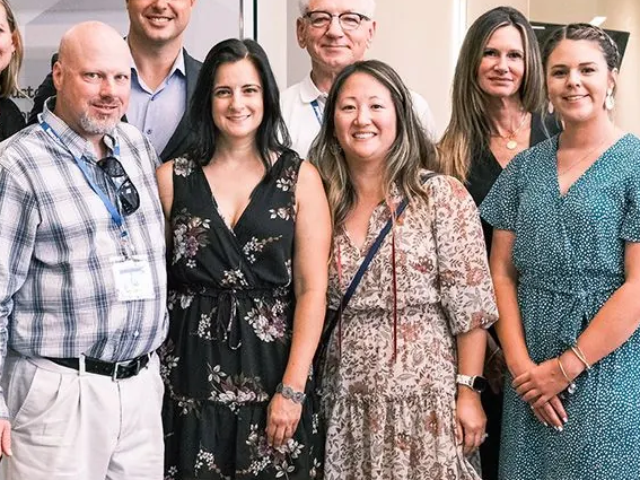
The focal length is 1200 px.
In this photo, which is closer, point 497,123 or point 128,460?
point 128,460

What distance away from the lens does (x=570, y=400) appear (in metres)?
3.15

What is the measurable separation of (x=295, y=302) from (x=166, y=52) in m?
0.94

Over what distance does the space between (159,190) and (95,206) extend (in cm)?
30

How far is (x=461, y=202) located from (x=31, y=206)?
3.62 ft

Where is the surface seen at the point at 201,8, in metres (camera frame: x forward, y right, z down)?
(4.41, -0.44, -0.86)

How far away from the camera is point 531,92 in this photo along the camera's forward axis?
11.6 ft

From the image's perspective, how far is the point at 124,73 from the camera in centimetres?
299

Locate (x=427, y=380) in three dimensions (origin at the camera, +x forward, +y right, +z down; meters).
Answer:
(3.12, 0.28, 0.36)

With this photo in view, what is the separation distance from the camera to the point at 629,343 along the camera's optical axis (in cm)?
313

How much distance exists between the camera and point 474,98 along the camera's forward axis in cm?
354

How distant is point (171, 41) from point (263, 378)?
3.67 feet

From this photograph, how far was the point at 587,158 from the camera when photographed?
10.4 feet

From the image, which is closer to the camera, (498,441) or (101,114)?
(101,114)

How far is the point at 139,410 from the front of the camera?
3003mm

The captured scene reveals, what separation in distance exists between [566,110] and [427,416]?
0.88m

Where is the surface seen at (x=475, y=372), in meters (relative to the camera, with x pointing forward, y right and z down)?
(3.16, 0.41, 0.35)

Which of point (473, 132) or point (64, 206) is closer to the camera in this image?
point (64, 206)

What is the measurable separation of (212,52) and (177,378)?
0.86 metres

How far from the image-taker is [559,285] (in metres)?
3.16

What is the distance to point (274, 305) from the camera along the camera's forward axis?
3120mm
